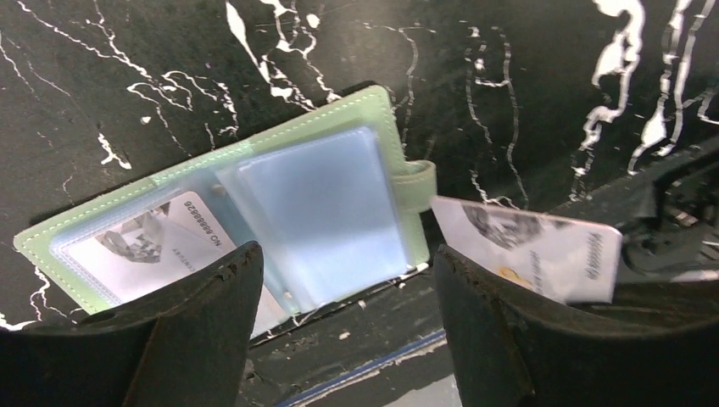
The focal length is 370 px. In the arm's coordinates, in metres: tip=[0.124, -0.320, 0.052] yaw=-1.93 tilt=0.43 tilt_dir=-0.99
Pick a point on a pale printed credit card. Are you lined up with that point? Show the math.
Pale printed credit card: at (555, 253)
Going straight down, the gripper lands at: (335, 223)
Offset right in the image: about 0.054 m
Offset up in the image: about 0.022 m, ignoring height (the point only appears below the landing spot because of the viewpoint)
Image right, in the arm's axes = (cos(yaw), sin(yaw)) = (cos(-1.93), sin(-1.93)) = (-0.352, -0.936)
Image up, in the arm's axes = (-sin(yaw), cos(yaw)) = (0.936, -0.352)
Move = offset right * image right + offset up * image up = 0.054 * (-0.352, -0.936) + 0.022 * (0.936, -0.352) = (0.002, -0.058) m
Goal = tip + move = (0.124, -0.320) + (0.002, -0.058) = (0.126, -0.378) m
Length of the move = sqrt(0.002^2 + (-0.058)^2) = 0.058 m
Lined up (within 0.02 m)? 0.058 >= 0.02, so no
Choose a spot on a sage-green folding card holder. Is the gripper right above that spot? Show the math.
Sage-green folding card holder: at (360, 110)
Going straight down, the gripper lands at: (335, 223)
Offset right in the image: about 0.013 m
Offset up in the image: about 0.049 m
Image right, in the arm's axes = (cos(yaw), sin(yaw)) = (cos(-1.93), sin(-1.93)) = (-0.352, -0.936)
Image up, in the arm's axes = (-sin(yaw), cos(yaw)) = (0.936, -0.352)
Move = offset right * image right + offset up * image up = 0.013 * (-0.352, -0.936) + 0.049 * (0.936, -0.352) = (0.041, -0.029) m
Goal = tip + move = (0.124, -0.320) + (0.041, -0.029) = (0.165, -0.349) m
Length of the move = sqrt(0.041^2 + (-0.029)^2) = 0.050 m
Lined up (within 0.02 m)? 0.050 >= 0.02, so no
